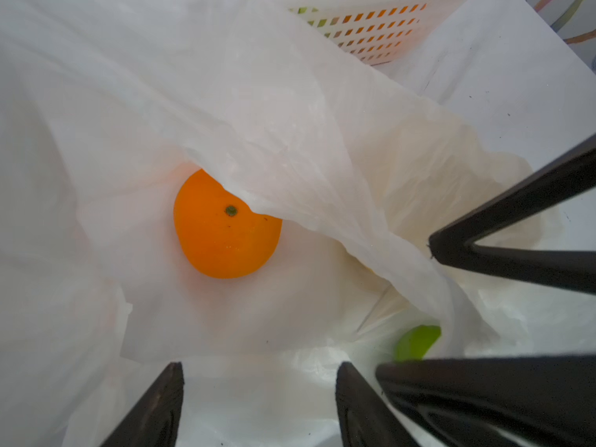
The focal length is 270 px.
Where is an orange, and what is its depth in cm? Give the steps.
Pixel: (228, 238)
Endpoints: (174, 204), (266, 261)
Size in the image = sqrt((266 - 174)^2 + (261 - 204)^2) = 108 px
Real size: about 7.4 cm
Distance from the camera = focal length * real size / size in the image = 270 * 7.4 / 108 = 18.5 cm
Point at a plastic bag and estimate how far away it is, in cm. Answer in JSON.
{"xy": [8, 312], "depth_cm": 17.7}
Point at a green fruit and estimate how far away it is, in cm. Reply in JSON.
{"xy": [409, 344], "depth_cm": 19.5}
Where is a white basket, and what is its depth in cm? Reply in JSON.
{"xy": [377, 31], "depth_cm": 22.4}
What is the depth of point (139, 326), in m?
0.184
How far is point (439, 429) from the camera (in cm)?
7.4
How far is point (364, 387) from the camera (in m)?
0.078
